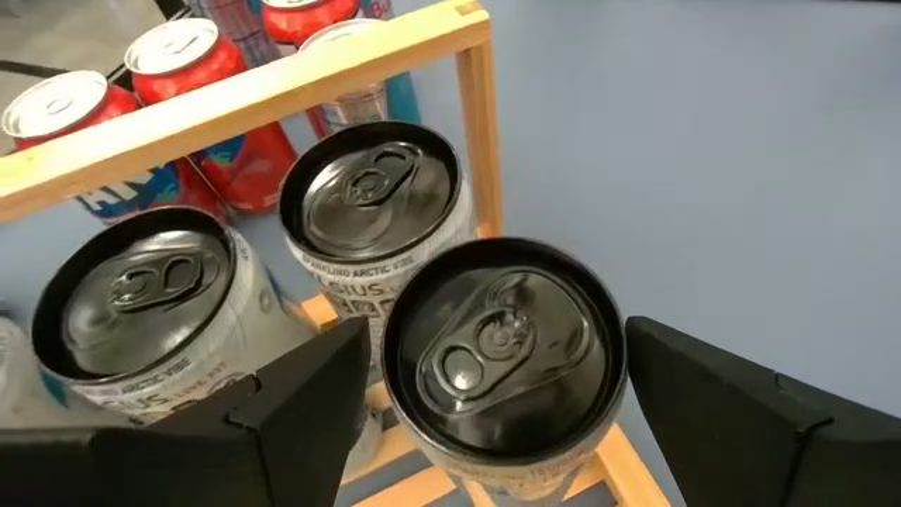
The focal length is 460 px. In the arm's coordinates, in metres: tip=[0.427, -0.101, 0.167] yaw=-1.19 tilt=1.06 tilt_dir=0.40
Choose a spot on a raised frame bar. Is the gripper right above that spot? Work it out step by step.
Raised frame bar: pixel (254, 92)
Spot straight below the gripper: (496, 337)
Error right in the image ≈ -0.074 m
Error up in the image ≈ 0.080 m
Image right, in the arm's axes = (cos(yaw), sin(yaw)) = (cos(-1.19), sin(-1.19)) = (0.372, -0.928)
Image up, in the arm's axes = (-sin(yaw), cos(yaw)) = (0.928, 0.372)
Move = error right × image right + error up × image up = -0.074 × (0.372, -0.928) + 0.080 × (0.928, 0.372) = (0.047, 0.098) m
Goal = tip + move = (0.427, -0.101) + (0.047, 0.098) = (0.474, -0.003) m
Distance to move = √(0.047² + 0.098²) = 0.109 m
Lined up (within 0.02 m)? 0.109 ≥ 0.02, so no
